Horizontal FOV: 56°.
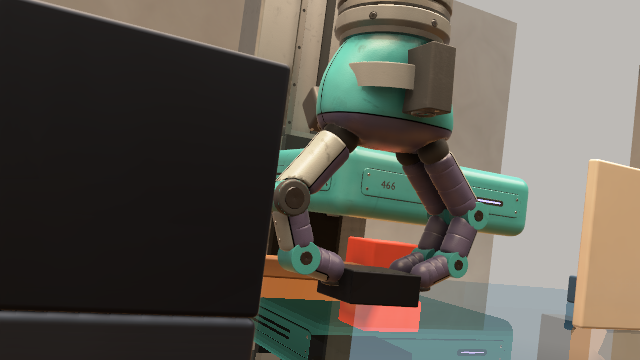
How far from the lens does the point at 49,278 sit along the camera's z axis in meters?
0.149

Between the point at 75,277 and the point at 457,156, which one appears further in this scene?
the point at 457,156

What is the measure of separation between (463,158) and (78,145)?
197.43 inches

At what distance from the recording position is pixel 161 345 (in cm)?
16.3

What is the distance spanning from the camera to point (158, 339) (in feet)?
0.533

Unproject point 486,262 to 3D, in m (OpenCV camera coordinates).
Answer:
(1.430, 0.708, 5.138)

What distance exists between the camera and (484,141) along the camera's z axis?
511.3cm

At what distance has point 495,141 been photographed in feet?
16.977

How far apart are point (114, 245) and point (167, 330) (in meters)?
0.028

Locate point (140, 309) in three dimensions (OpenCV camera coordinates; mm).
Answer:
(-48, 35, 160)

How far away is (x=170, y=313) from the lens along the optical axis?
16.4cm

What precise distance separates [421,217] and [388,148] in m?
0.421

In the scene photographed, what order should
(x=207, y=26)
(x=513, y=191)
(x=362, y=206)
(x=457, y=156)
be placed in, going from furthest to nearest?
(x=457, y=156), (x=207, y=26), (x=513, y=191), (x=362, y=206)

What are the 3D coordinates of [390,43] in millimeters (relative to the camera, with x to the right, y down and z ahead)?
(34, -65, 285)

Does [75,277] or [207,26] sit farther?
[207,26]

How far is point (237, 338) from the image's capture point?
17.3cm

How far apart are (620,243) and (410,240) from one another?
4400mm

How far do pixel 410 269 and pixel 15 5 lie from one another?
23.0 centimetres

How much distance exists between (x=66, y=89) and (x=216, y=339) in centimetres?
7.9

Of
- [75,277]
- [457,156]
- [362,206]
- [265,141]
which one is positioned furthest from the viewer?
[457,156]

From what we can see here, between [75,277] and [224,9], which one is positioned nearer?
[75,277]

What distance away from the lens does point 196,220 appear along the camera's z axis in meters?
0.167

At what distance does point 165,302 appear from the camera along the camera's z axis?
6.42 inches
